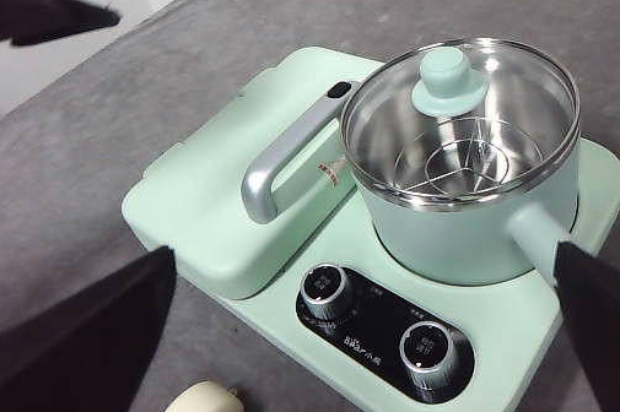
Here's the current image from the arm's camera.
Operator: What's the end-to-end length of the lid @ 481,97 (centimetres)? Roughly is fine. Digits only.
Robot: 15
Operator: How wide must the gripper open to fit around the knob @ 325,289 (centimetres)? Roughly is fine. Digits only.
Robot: 3
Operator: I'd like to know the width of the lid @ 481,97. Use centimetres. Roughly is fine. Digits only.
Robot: 10
